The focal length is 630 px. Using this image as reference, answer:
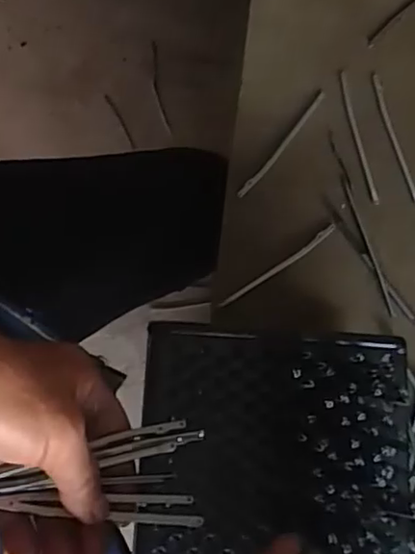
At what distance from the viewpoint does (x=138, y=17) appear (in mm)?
1042

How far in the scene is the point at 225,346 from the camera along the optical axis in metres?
0.36

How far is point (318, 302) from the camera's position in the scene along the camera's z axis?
46.1 cm

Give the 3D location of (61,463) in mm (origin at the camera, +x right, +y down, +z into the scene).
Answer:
(-64, 81, 279)

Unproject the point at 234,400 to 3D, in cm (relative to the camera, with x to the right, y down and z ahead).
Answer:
(1.5, 6.9, 35.9)

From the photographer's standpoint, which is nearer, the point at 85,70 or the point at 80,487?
the point at 80,487

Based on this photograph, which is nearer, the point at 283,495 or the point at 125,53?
the point at 283,495

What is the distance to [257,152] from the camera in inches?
18.48

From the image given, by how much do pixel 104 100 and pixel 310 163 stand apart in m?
0.63

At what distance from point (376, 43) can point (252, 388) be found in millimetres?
307

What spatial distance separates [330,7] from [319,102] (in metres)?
0.09

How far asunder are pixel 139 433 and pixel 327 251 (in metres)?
0.21

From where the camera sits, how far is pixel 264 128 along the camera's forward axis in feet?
1.55

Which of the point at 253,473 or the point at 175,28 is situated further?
the point at 175,28

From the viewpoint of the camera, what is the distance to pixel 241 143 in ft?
1.54

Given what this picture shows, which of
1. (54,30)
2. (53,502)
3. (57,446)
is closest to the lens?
(57,446)

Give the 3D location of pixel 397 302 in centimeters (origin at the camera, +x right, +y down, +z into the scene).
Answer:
(13.7, 1.8, 46.7)

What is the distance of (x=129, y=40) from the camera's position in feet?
3.39

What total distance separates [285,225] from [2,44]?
73.4 cm

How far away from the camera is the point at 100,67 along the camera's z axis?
101.2cm

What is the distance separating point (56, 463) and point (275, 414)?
0.428 feet

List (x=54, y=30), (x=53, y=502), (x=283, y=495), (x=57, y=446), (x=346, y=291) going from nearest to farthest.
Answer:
(x=57, y=446), (x=53, y=502), (x=283, y=495), (x=346, y=291), (x=54, y=30)

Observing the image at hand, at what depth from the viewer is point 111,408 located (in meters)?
0.32
